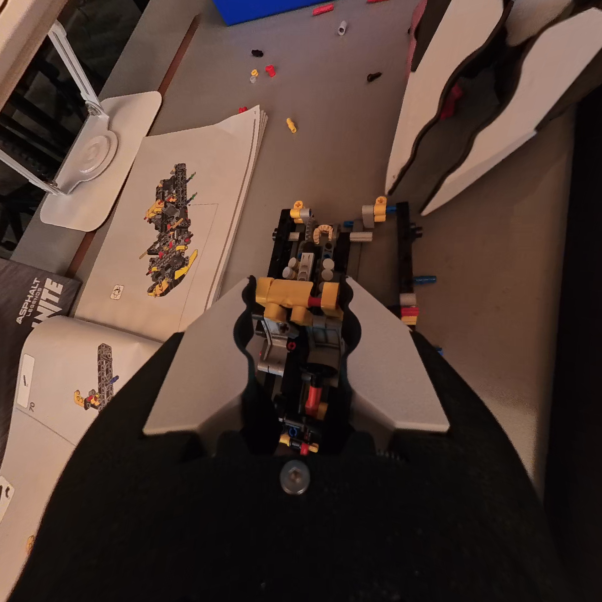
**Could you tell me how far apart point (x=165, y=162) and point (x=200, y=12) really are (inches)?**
It comes to 11.1 in.

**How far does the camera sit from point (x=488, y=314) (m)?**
Roughly 0.159 m.

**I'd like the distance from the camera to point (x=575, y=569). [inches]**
The depth is 4.3 in.

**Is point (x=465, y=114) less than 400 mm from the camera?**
Yes.

